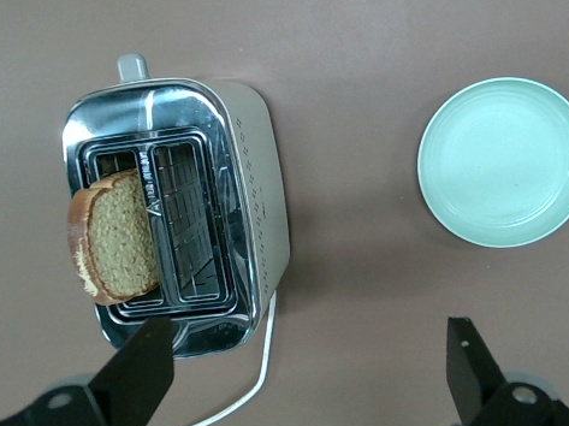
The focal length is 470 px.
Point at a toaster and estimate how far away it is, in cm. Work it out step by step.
Location: (199, 142)
Opposite edges: (155, 79), (208, 353)
Apparent span = sqrt((208 - 155)^2 + (353 - 79)^2) = 279 px
Actual span ≈ 24.6 cm
Depth = focal length * actual span / apparent span = 470 * 24.6 / 279 = 41.4 cm
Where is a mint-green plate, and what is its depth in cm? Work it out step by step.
Location: (503, 160)
Opposite edges: (504, 78), (504, 247)
Apparent span = 247 - 78 = 169 px
Actual span ≈ 19.9 cm
Depth = focal length * actual span / apparent span = 470 * 19.9 / 169 = 55.3 cm
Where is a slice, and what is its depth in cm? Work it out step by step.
Location: (108, 226)
Opposite edges: (98, 182), (123, 300)
Apparent span = sqrt((123 - 98)^2 + (300 - 182)^2) = 121 px
Actual span ≈ 10.1 cm
Depth = focal length * actual span / apparent span = 470 * 10.1 / 121 = 39.2 cm
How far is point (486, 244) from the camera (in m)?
0.553
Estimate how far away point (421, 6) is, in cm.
54.1
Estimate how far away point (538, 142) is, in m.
0.548
